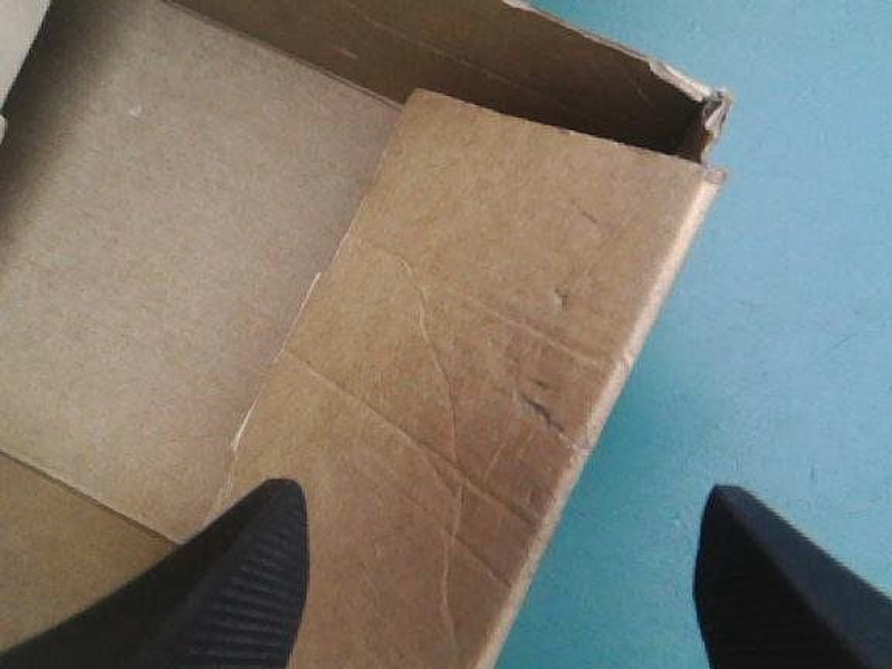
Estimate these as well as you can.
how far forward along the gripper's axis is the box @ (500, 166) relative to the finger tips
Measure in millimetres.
95 millimetres.

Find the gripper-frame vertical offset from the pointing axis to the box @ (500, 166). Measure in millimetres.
Up by 45 millimetres.

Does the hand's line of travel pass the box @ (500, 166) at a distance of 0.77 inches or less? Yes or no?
No.

